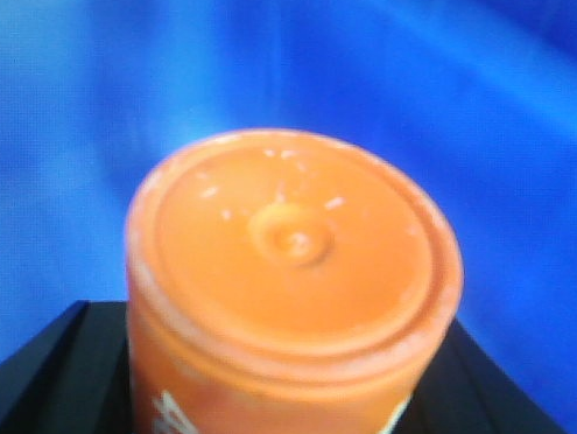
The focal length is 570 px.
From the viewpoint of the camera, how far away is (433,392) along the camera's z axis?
85 mm

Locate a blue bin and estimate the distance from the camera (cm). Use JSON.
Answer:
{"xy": [54, 92], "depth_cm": 37.8}

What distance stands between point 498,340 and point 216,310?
0.926ft

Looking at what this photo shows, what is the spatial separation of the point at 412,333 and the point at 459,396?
12 millimetres

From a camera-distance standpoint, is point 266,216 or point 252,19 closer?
point 266,216

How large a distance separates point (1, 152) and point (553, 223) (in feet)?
1.109

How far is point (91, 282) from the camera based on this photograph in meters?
0.370

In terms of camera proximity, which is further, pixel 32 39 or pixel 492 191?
pixel 32 39

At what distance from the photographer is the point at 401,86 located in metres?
0.320

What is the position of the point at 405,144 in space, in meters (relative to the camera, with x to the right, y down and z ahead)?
(0.066, -0.042, 0.331)

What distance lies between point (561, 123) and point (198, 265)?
0.215 meters

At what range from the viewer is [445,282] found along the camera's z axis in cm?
8.4

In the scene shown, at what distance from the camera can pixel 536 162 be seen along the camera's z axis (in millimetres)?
263

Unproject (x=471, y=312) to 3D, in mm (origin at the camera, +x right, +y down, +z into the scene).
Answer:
(100, 52, 335)

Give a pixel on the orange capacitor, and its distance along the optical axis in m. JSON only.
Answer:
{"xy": [291, 268], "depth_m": 0.081}

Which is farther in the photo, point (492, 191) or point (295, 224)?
point (492, 191)

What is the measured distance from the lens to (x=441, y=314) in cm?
8.1

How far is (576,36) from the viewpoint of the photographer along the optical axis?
389mm

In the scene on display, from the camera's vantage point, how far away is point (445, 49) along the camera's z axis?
0.939 feet
